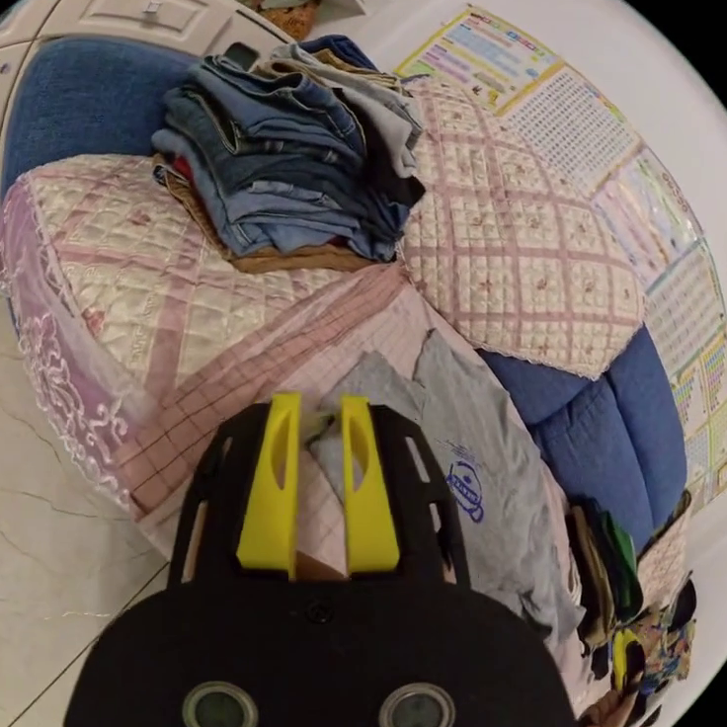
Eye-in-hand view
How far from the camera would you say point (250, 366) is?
Around 382 millimetres.
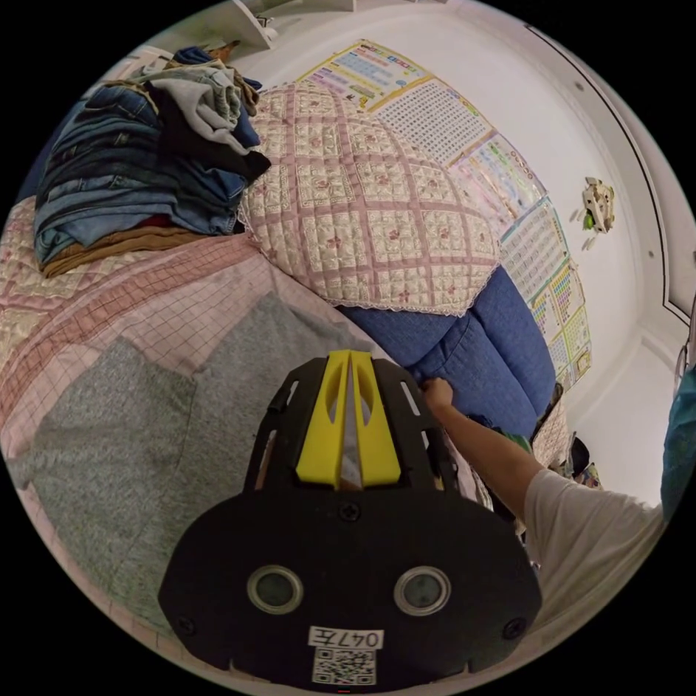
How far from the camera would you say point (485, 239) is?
Around 908 millimetres.
